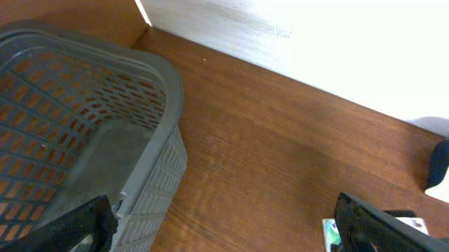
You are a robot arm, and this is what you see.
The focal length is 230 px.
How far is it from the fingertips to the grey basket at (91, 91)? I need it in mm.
433 mm
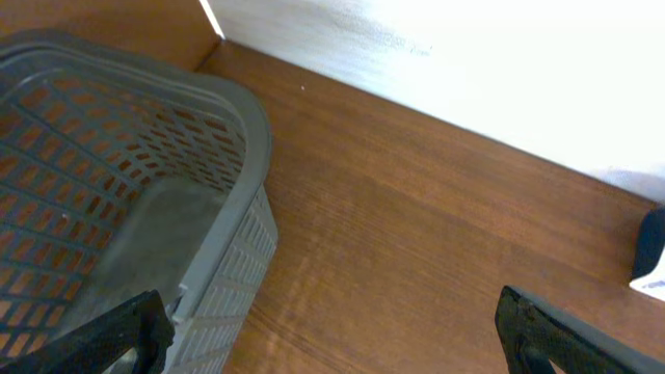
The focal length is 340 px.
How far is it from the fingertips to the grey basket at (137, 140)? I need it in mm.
442 mm
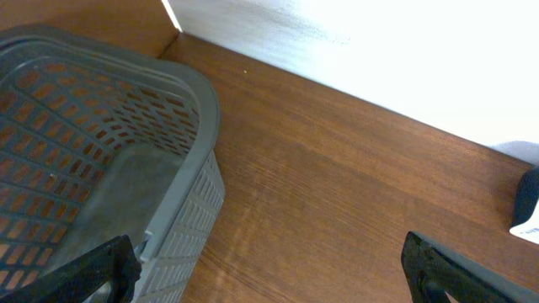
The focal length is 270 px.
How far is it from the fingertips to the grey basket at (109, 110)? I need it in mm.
432 mm
